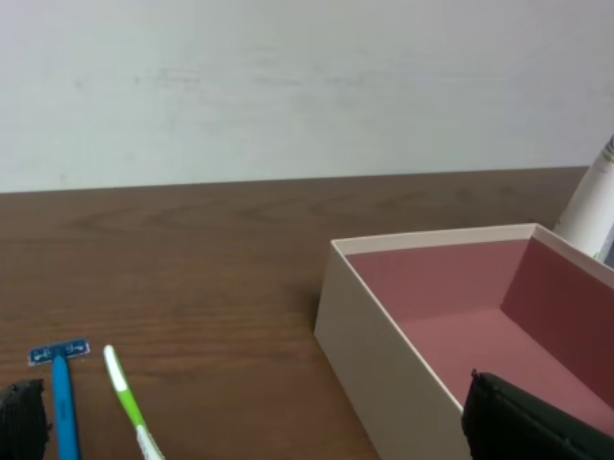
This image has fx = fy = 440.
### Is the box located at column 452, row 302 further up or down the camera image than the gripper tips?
up

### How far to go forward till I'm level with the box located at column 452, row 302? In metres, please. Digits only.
0.255

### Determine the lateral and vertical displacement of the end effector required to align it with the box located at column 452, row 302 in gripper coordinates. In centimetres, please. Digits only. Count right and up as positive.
(18.2, -14.4)

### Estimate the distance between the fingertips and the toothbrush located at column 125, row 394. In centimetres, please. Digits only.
22.5

